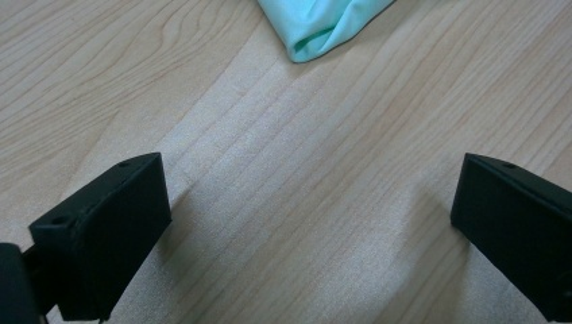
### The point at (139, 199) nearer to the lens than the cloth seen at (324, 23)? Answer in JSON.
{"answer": true}

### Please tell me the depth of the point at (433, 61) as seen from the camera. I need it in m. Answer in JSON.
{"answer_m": 0.121}

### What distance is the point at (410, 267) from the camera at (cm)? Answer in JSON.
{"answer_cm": 8.8}

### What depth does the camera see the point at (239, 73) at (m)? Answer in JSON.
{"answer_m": 0.118}

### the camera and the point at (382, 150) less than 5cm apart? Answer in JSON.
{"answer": false}

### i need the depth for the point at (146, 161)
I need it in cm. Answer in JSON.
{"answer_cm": 7.8}

